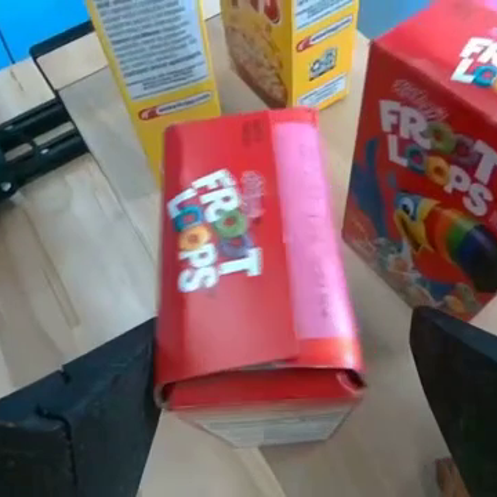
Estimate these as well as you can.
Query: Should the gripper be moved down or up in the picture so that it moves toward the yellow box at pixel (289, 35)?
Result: up
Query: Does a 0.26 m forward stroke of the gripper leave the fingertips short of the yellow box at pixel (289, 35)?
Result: No.
